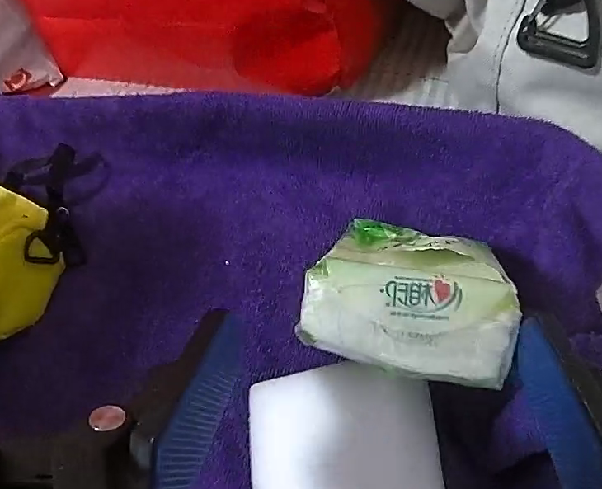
Q: Quick one: depth of point (42, 480)? (Unit: metres) Number only.
A: 0.071
Q: How far away does point (420, 179) sit from the point where this was shot? (Unit: metres) Number only.
A: 0.201
Q: How far does point (51, 66) lie from the point of view of this shot? (Unit: metres) Number only.
A: 0.323
Q: Estimate how far point (420, 179) lies from point (7, 427) in the physical scene. (Unit: metres) Number only.
A: 0.212
Q: Estimate how far from the lens point (123, 307) is. (Unit: metres) Number only.
A: 0.210
Q: For point (284, 452) and point (7, 427), whose distance to the camera is larger?
A: point (7, 427)
Q: Distance from point (284, 452) to point (51, 66)? (Unit: metres) Number only.
A: 0.317
